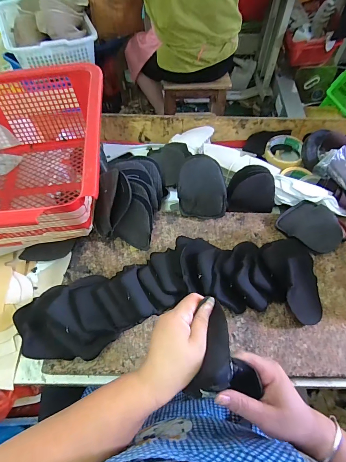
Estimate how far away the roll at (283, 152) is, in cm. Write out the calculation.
Opposite edges: (264, 152), (301, 152)
Actual size: about 8.4 cm
Size in pixels = 301 - 264 = 37 px
Focal length: about 280 px
Distance from the camera = focal length * actual size / size in pixels = 280 * 8.4 / 37 = 63.6 cm
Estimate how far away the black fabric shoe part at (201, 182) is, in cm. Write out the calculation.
Opposite edges: (201, 154), (201, 219)
Actual size: about 11.9 cm
Size in pixels = 219 - 154 = 65 px
Distance from the camera = focal length * actual size / size in pixels = 280 * 11.9 / 65 = 51.3 cm
